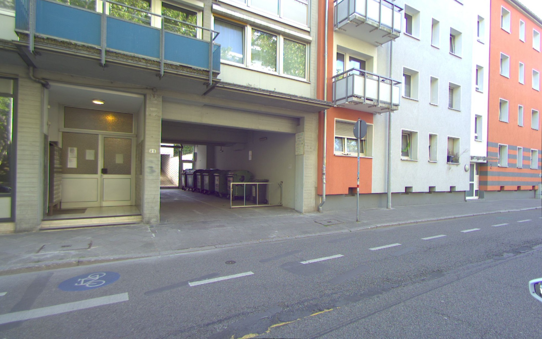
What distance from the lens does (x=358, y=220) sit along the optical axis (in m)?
8.69

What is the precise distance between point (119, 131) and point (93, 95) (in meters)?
1.76

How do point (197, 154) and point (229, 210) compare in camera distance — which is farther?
point (197, 154)

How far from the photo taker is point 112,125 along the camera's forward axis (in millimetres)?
9193

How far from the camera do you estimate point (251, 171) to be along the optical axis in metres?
14.0

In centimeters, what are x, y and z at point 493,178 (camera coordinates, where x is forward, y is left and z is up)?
(1734, -1377, -39)

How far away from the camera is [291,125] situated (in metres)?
10.5

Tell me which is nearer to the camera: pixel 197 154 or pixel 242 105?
pixel 242 105

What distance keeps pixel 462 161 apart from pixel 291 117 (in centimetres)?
1116

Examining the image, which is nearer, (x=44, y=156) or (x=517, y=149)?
(x=44, y=156)

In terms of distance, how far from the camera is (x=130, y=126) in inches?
369

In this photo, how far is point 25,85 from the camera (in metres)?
6.16

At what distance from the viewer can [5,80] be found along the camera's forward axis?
608cm

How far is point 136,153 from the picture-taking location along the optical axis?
952cm

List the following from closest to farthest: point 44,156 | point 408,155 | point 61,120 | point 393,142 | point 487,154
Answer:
1. point 44,156
2. point 61,120
3. point 393,142
4. point 408,155
5. point 487,154

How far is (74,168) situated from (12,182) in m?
2.63

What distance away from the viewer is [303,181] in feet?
32.9

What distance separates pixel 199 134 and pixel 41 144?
710cm

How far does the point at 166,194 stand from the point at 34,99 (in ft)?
28.9

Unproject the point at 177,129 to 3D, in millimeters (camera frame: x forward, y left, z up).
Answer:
(12816, 4419, 1855)

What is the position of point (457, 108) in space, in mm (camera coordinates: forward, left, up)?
(15103, -10027, 3312)

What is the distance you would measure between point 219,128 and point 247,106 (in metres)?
5.20

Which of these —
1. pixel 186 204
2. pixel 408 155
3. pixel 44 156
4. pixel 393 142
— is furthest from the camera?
pixel 408 155
